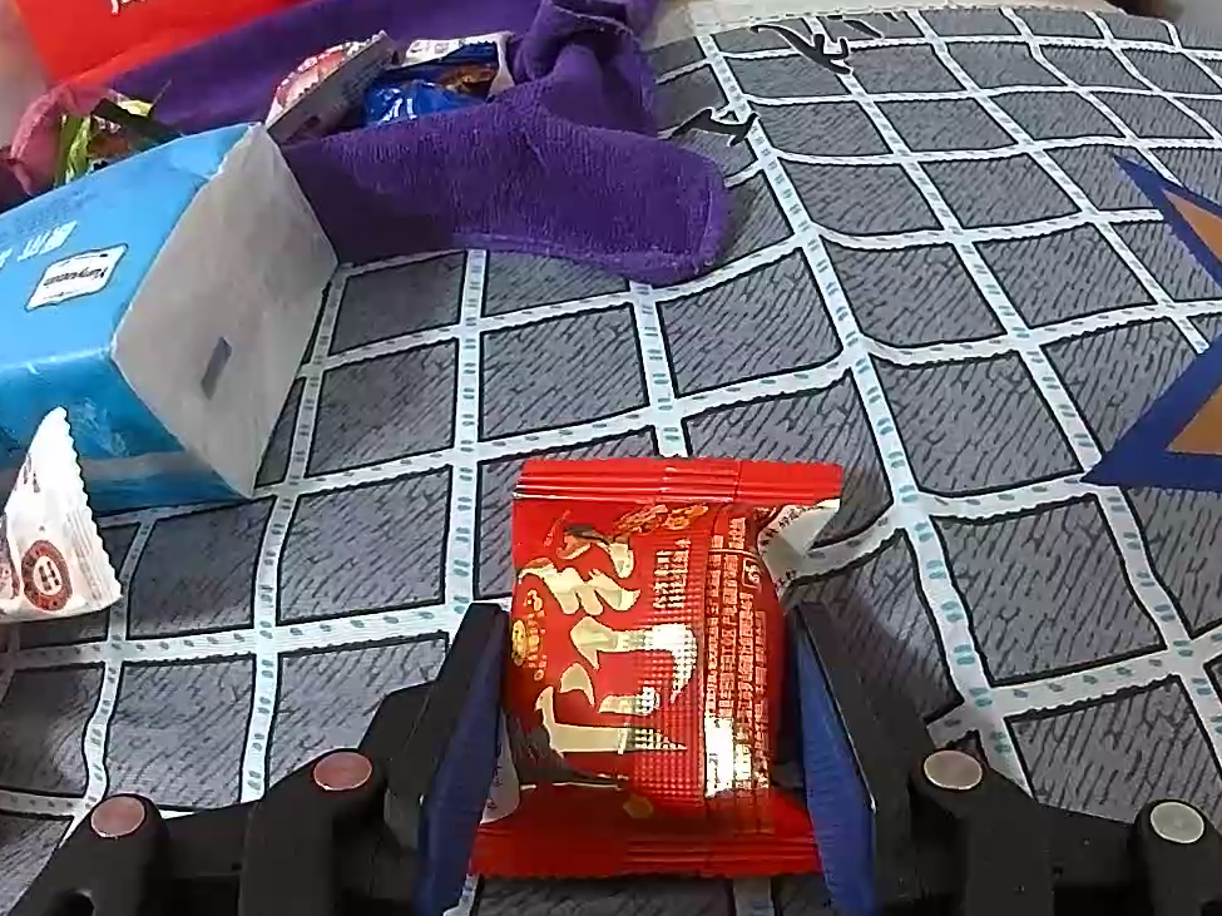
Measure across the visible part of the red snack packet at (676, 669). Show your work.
Real size ≈ 3.8 cm
Endpoints: (509, 660), (783, 676)
Size in the image = √((783 − 509)² + (676 − 660)²) = 274 px
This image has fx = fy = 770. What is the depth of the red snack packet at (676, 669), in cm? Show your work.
Distance = focal length × real size ÷ size in the image = 770 × 3.8 ÷ 274 = 10.7 cm
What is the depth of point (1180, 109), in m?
0.214
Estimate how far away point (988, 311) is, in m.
0.158
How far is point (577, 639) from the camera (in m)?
0.103
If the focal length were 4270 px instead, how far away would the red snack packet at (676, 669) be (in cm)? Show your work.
Distance = focal length × real size ÷ size in the image = 4270 × 3.8 ÷ 274 = 59.2 cm
